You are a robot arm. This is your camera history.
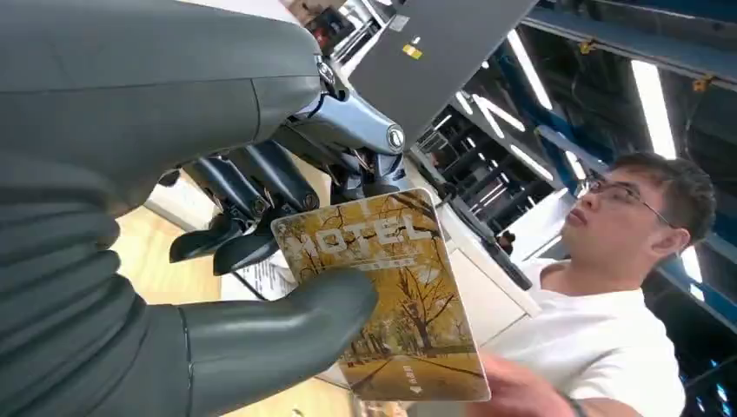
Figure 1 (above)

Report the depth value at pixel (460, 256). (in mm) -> ~421 mm
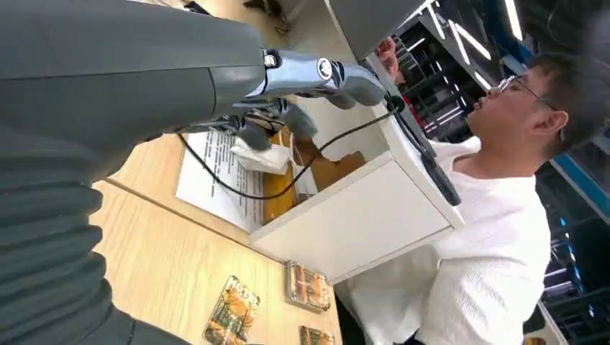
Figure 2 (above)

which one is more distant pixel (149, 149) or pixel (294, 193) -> pixel (294, 193)
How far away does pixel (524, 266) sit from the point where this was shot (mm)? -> ~479 mm
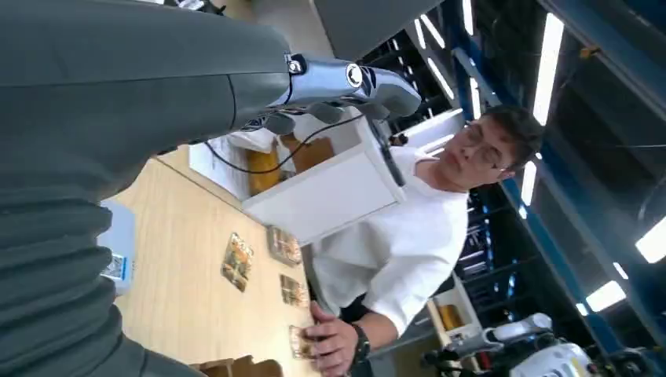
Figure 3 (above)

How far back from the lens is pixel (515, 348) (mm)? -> ~1720 mm
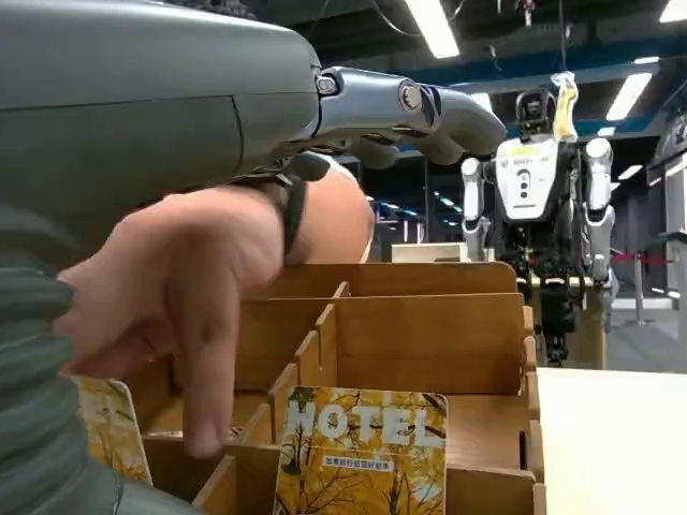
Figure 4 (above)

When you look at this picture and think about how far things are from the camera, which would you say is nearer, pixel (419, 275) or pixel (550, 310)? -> pixel (419, 275)
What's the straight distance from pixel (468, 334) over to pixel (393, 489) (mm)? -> ~113 mm
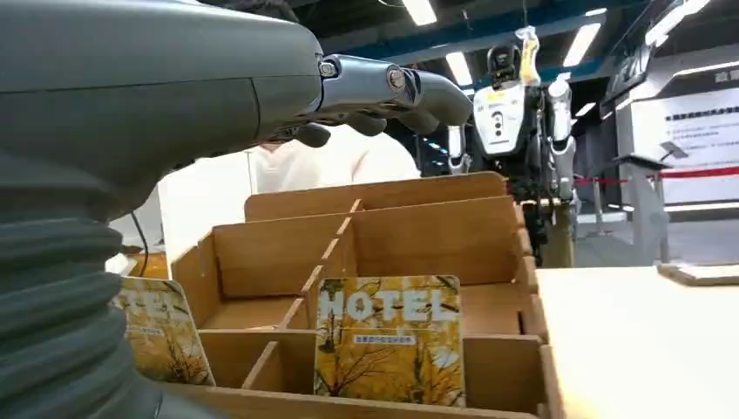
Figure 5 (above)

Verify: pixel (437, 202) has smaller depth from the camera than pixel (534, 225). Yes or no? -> yes
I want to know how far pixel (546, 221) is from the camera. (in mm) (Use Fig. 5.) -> ~1896 mm
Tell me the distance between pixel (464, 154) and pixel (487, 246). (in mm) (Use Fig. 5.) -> ~1800 mm
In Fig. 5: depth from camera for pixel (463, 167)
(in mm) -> ~1950 mm
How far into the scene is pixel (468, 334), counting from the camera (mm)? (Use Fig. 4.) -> ~238 mm
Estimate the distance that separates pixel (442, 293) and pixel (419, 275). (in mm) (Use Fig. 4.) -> ~17 mm
